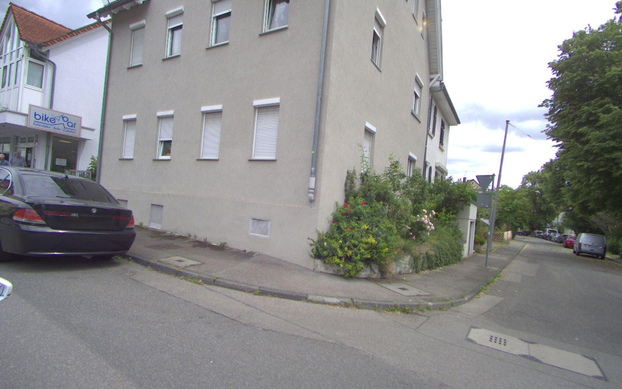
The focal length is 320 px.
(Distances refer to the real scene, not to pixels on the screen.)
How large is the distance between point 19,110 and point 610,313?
21542 mm

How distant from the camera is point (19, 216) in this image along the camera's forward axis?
4636mm

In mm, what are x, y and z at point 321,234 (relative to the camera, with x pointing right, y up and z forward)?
(186, -622, 6708)

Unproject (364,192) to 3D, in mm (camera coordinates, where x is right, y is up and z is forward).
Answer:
(1289, 268, 7941)

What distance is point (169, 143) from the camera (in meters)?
10.9

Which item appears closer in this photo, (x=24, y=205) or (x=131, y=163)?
(x=24, y=205)

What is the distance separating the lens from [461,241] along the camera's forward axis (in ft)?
45.6

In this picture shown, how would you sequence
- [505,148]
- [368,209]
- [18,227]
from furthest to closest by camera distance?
[505,148], [368,209], [18,227]

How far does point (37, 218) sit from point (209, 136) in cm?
463

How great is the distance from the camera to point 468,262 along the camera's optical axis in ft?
43.8

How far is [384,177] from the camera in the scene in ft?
27.2

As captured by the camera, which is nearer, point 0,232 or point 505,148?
point 0,232

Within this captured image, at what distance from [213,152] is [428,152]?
412 inches

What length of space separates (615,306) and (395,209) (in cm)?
562

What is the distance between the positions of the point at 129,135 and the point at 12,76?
8956 mm

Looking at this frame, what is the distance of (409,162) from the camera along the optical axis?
12.8 metres

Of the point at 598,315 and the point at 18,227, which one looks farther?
the point at 598,315

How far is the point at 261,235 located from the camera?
7.43 m

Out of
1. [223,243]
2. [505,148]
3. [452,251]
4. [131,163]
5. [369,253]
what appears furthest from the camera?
[505,148]

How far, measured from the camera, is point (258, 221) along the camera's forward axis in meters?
7.51

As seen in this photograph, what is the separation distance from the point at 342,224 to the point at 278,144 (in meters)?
2.28

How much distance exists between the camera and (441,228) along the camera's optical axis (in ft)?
43.9

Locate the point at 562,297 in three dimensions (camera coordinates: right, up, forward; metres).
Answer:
(6.39, -2.32, 8.17)
